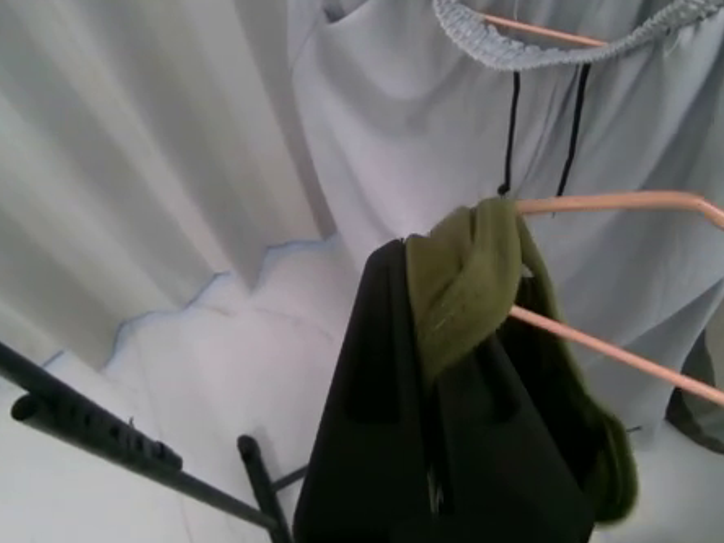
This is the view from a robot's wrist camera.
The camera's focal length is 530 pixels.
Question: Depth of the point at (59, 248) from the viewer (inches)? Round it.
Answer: 45

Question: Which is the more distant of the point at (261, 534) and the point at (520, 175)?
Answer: point at (261, 534)

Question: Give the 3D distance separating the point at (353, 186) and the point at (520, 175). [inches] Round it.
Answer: 9

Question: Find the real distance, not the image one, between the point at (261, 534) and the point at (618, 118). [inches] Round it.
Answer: 41

